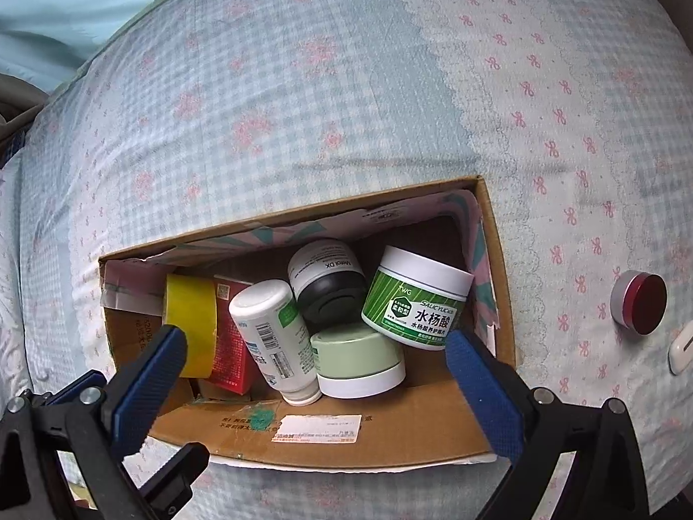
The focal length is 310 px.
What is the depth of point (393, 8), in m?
0.25
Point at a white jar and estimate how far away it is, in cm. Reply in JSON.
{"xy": [269, 323], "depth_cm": 20.5}
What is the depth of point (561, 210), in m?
0.20
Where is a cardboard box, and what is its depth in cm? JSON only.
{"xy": [423, 421], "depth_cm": 17.9}
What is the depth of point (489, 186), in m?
0.22
